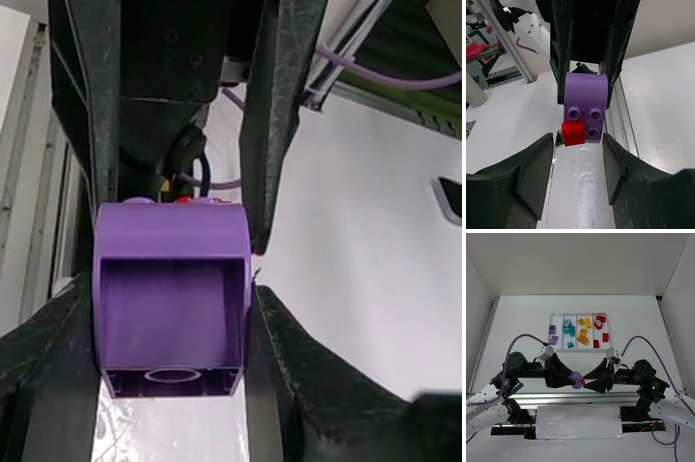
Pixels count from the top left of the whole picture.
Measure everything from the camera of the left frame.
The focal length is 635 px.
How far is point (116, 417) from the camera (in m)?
0.44
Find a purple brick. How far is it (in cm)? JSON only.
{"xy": [168, 318], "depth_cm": 13.2}
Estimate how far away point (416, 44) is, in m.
3.76
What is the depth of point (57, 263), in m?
0.52
